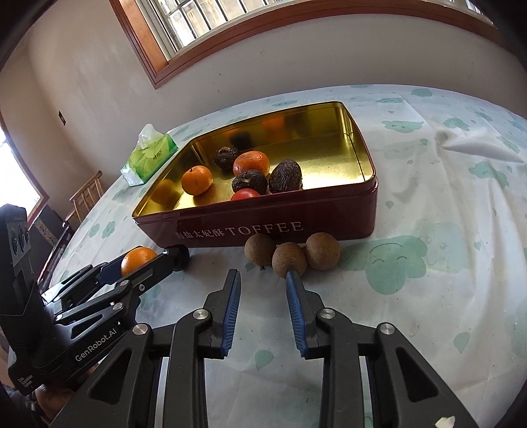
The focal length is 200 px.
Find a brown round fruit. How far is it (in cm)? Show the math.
Position in the image: (260, 247)
Opposite edges: (251, 262), (269, 237)
Size in pixels = sqrt((269 - 251)^2 + (262 - 237)^2) = 31 px
True size ≈ 2.2 cm
Distance = focal length * true size / size in pixels = 200 * 2.2 / 31 = 14.2 cm
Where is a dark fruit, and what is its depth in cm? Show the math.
Position in the image: (286, 177)
Opposite edges: (269, 177), (301, 174)
Size in pixels = sqrt((301 - 269)^2 + (177 - 174)^2) = 32 px
True size ≈ 3.1 cm
Distance = focal length * true size / size in pixels = 200 * 3.1 / 32 = 19.4 cm
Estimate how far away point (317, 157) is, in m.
0.227
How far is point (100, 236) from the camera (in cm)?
32.6
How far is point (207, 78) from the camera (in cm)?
62.3
